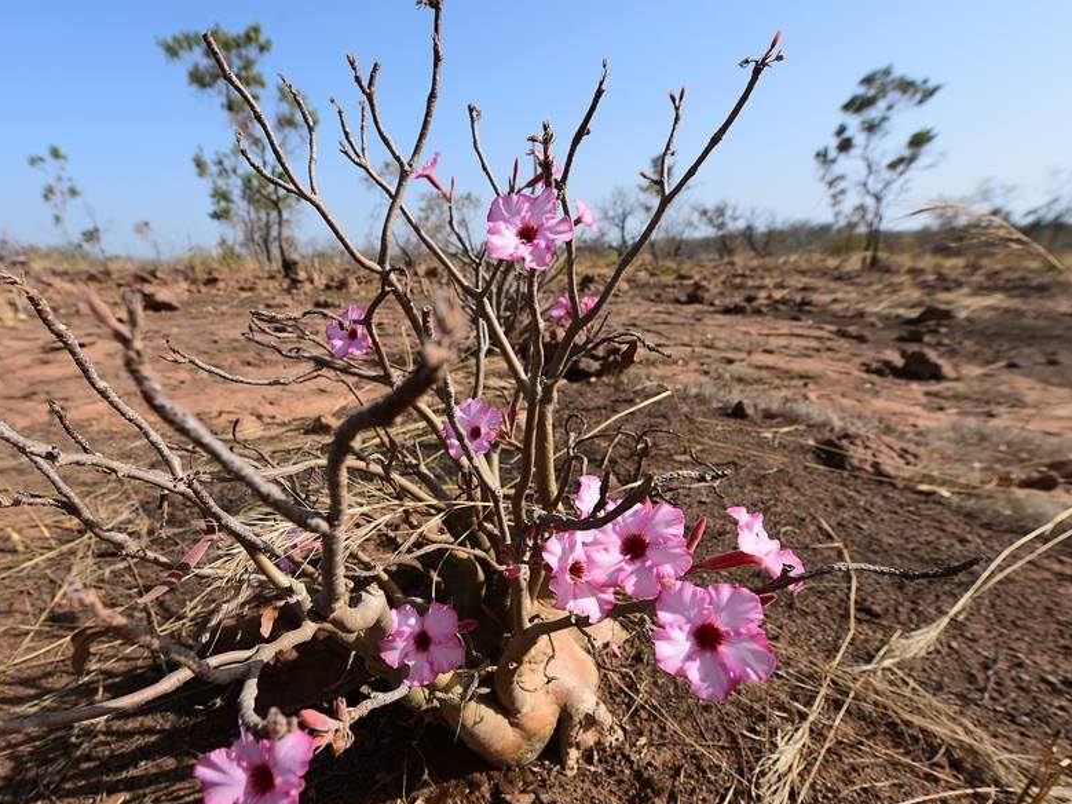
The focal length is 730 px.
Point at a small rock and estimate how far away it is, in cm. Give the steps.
Position in the image: (866, 455)
Edges: (813, 448), (918, 463)
Size in the image = sqrt((918 - 813)^2 + (463 - 448)^2) = 106 px
Physical size: about 17.0 cm
Depth = focal length * physical size / size in the image = 730 * 17.0 / 106 = 117.1 cm
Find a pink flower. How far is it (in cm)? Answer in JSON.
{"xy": [256, 789], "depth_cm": 40.6}
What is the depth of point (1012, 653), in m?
0.762
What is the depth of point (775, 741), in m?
0.694
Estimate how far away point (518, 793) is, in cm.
66.3
